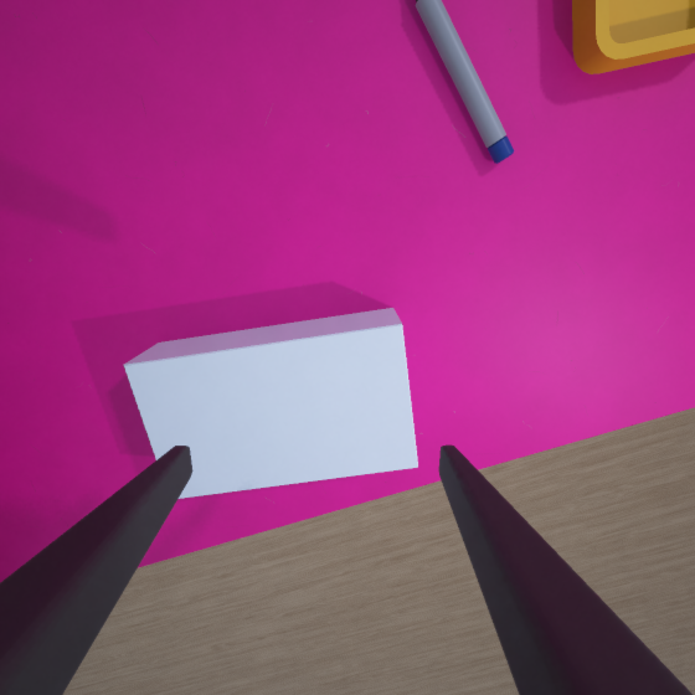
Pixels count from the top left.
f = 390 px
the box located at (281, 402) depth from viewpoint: 9.7 inches
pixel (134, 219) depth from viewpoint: 10.3 inches
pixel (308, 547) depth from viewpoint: 58.4 inches
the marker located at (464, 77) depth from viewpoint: 8.9 inches
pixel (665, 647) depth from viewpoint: 64.6 inches
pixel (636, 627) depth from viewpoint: 63.3 inches
